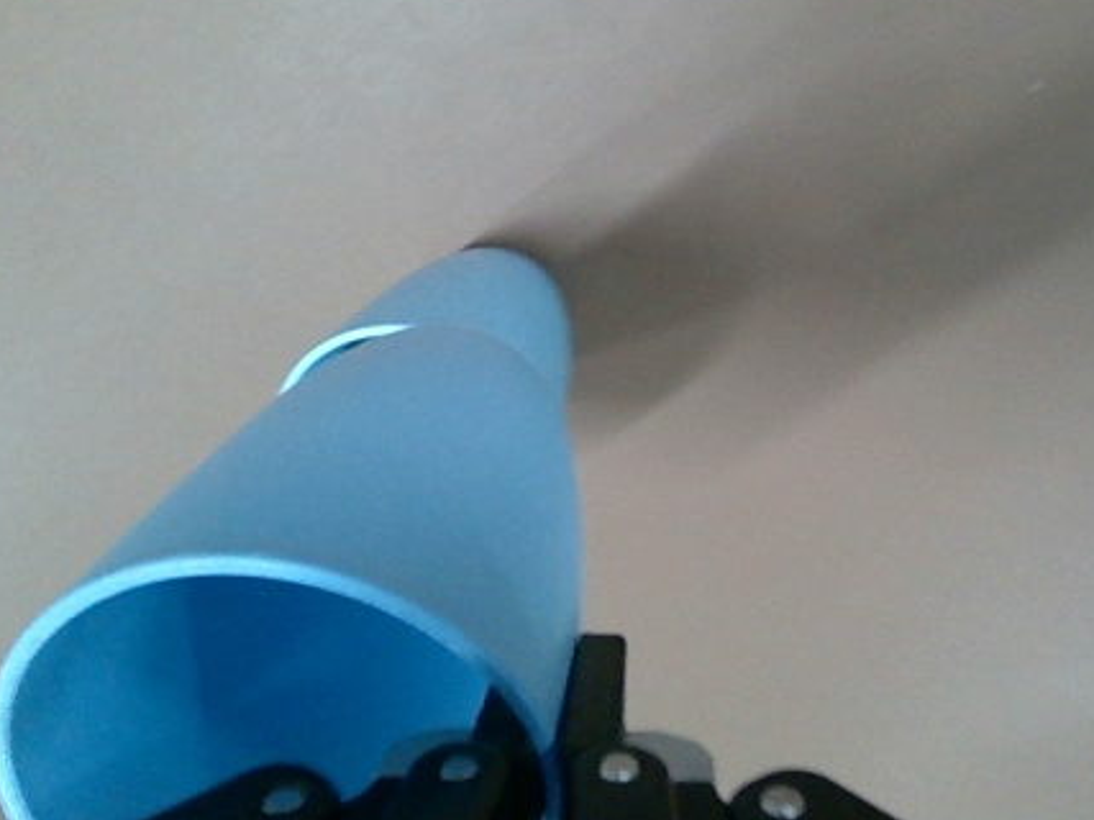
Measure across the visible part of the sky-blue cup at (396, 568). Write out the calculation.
True size ≈ 6.6 cm
Edge pixels: (117, 543), (581, 586)
Size in the image = √((581 - 117)² + (586 - 543)²) = 466 px
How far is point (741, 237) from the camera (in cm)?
34.8
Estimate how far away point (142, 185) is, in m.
0.36
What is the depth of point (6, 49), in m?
0.35
